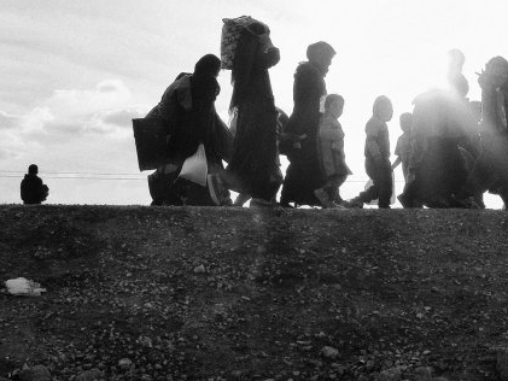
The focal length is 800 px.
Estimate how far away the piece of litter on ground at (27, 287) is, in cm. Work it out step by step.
Opposite edges: (4, 288), (45, 288)
Actual size ≈ 30.3 cm
Size in the image = 45 - 4 = 41 px
Depth = focal length · actual size / size in the image = 800 · 30.3 / 41 = 591.2 cm
